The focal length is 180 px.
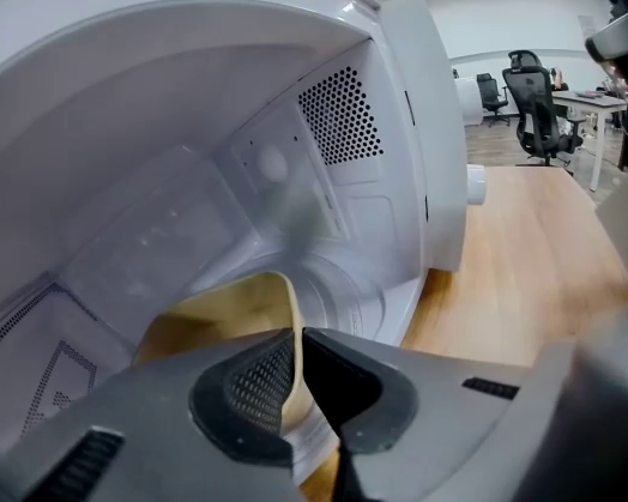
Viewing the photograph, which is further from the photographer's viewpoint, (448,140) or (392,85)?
(448,140)

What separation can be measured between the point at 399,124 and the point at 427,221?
0.303ft

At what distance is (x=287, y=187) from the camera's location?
0.613ft

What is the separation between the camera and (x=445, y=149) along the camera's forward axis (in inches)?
4.36

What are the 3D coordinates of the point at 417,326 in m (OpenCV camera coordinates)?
(0.105, 0.076, 0.164)

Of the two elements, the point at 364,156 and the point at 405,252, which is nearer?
the point at 364,156

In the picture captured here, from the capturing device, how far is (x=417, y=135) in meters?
0.11

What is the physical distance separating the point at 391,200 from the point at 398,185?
0.01 m

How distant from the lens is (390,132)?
0.10 metres

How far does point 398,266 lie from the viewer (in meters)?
0.16

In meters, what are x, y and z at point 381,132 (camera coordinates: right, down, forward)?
(0.044, -0.074, 0.098)

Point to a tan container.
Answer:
(221, 309)

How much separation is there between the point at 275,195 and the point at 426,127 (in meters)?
0.17

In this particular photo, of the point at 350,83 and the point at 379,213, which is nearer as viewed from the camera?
the point at 350,83

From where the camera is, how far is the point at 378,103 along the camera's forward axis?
8.5 centimetres

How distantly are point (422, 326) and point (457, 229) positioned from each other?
0.324 ft

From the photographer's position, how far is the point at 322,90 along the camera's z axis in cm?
9.6

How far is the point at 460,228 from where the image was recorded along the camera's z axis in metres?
0.14
